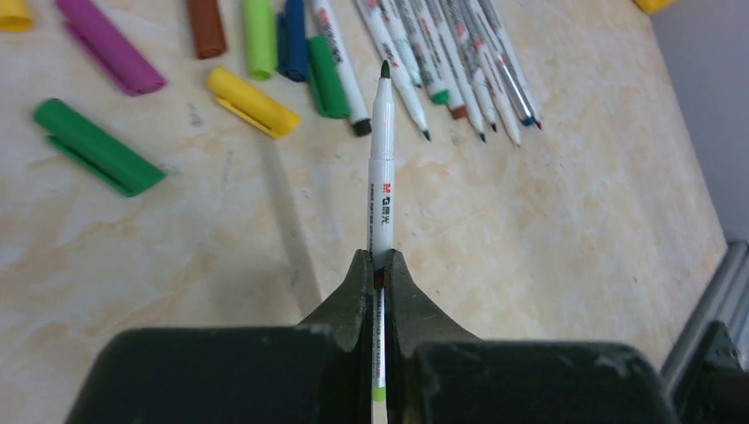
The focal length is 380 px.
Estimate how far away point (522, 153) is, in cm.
28.7
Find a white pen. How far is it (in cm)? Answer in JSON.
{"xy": [344, 77], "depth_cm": 19.6}
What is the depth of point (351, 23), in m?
0.216
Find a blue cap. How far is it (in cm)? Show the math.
Location: (292, 34)
Opposite edges: (277, 41), (306, 41)
Span in pixels = 306 - 277 = 29 px
Actual span ≈ 1.4 cm
Depth = focal length * actual span / span in pixels = 380 * 1.4 / 29 = 18.3 cm
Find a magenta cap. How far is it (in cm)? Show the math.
Location: (89, 26)
Opposite edges: (93, 59), (120, 32)
Span in pixels = sqrt((120 - 93)^2 + (59 - 32)^2) = 38 px
Actual span ≈ 1.4 cm
Depth = focal length * actual span / span in pixels = 380 * 1.4 / 38 = 14.0 cm
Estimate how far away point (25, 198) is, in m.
0.125
